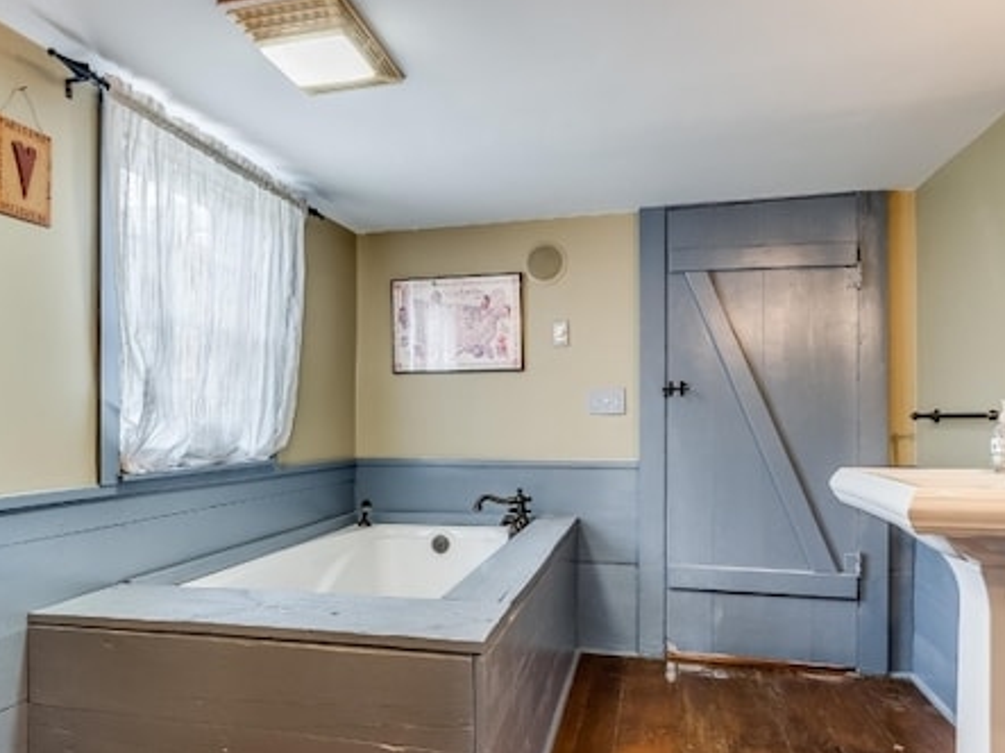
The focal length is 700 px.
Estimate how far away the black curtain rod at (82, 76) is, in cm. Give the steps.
Opposite edges: (50, 48), (72, 97)
True size: about 14.3 cm
Apparent size = sqrt((72 - 50)^2 + (97 - 48)^2) = 54 px
Depth = focal length * true size / apparent size = 700 * 14.3 / 54 = 185.4 cm
